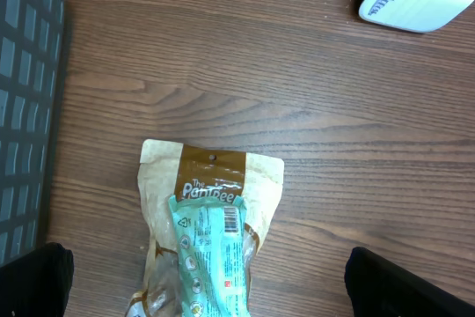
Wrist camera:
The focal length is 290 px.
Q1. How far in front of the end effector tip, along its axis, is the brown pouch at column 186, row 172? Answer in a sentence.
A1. It's 18.6 centimeters.

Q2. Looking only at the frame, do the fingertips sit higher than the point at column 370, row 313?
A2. Yes.

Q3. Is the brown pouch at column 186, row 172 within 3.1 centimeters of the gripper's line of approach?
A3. No.

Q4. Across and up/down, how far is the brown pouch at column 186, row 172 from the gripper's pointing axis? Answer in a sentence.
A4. Move the gripper 1.9 centimeters to the left and 6.9 centimeters down.

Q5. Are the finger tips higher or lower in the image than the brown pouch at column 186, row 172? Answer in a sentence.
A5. The finger tips are lower in the image.

